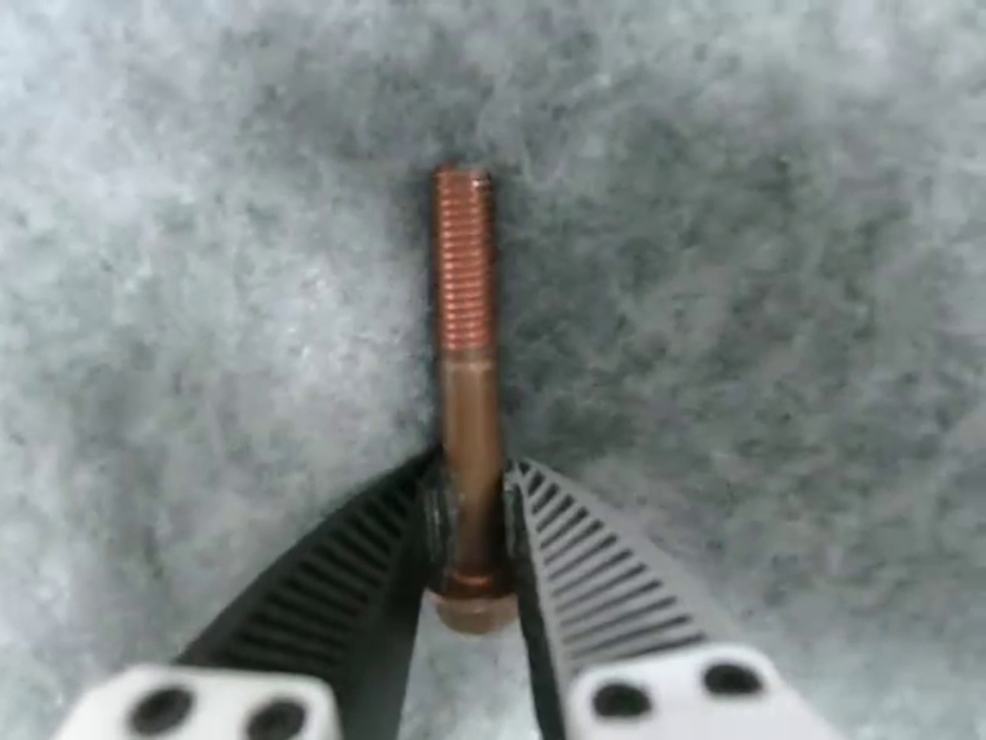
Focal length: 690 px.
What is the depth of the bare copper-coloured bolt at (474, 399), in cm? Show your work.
Actual span ~ 7.5 cm
Opposite edges: (473, 170), (477, 632)
Apparent span = sqrt((477 - 473)**2 + (632 - 170)**2) = 462 px
Depth = focal length * actual span / apparent span = 690 * 7.5 / 462 = 11.2 cm
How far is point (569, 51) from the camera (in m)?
0.089
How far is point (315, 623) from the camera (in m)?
0.089
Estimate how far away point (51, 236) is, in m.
0.107
